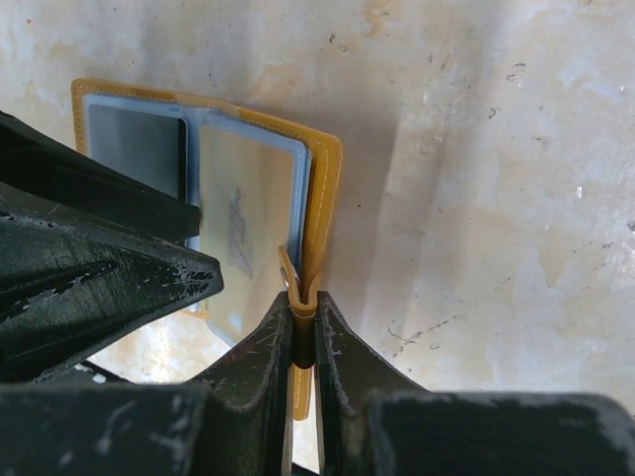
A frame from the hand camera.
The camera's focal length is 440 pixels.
Which would the camera see as farther away: the spot at (56, 333) or the spot at (380, 152)?

the spot at (380, 152)

The spot at (231, 354) vs the spot at (112, 460): is the first one farther from the camera?

yes

i need the depth for the spot at (245, 317)
(Unit: metres)

0.174 meters

How far into the scene is the spot at (202, 259), counting from the camera? (Unit: metres)

0.143 meters

Quick one: depth of the spot at (359, 322)? (Unit: metres)

0.183 meters

What's the distance between the spot at (359, 322) and the spot at (56, 333)? (Unit: metres)

0.109 meters

What is the direct line distance between the spot at (112, 460) and the spot at (231, 354)? (Unit: metres)

0.061 meters

